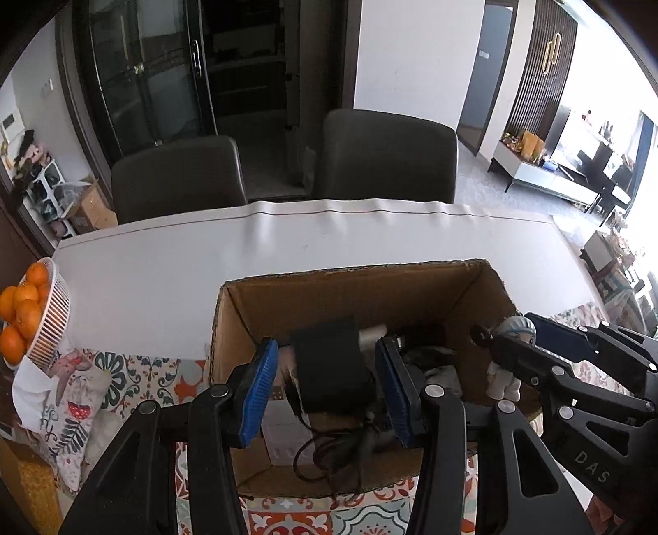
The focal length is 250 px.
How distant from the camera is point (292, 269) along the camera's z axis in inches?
14.82

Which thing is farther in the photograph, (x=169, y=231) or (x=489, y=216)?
(x=489, y=216)

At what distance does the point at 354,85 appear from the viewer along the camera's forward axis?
0.897m

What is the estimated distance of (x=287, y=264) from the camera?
382 millimetres

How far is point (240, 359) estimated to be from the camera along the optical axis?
0.645ft

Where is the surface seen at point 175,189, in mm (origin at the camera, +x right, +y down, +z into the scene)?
(-329, -198, 456)

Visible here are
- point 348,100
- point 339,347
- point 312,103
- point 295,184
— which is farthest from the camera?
point 295,184

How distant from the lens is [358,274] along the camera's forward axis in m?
0.190

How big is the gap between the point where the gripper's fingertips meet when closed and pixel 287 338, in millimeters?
139

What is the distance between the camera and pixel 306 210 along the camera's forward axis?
450 millimetres

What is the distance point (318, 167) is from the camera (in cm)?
60.2

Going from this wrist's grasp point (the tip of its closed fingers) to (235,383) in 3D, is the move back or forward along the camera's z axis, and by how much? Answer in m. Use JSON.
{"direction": "back", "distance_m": 0.048}

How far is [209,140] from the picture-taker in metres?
0.419

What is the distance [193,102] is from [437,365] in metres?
1.480

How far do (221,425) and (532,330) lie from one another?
6.27 inches

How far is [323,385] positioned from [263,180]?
5.993 ft

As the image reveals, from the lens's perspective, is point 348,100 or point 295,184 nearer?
point 348,100

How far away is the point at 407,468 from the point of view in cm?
12.0

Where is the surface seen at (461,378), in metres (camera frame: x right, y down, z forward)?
(0.158, 0.115, 0.249)

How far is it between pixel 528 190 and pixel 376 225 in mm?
2843

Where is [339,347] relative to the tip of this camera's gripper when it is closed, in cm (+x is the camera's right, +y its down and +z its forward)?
(0.6, -0.7, -2.7)

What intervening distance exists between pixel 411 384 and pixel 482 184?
252.7cm

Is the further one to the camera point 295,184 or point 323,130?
point 295,184

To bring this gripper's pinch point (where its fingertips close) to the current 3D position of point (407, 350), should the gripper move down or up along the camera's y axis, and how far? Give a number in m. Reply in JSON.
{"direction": "down", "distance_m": 0.044}

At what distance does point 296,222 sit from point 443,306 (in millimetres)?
285

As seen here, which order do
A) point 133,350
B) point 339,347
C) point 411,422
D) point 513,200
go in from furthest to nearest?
point 513,200, point 133,350, point 339,347, point 411,422

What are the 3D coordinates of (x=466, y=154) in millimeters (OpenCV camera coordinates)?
(1602, -1440, 2313)
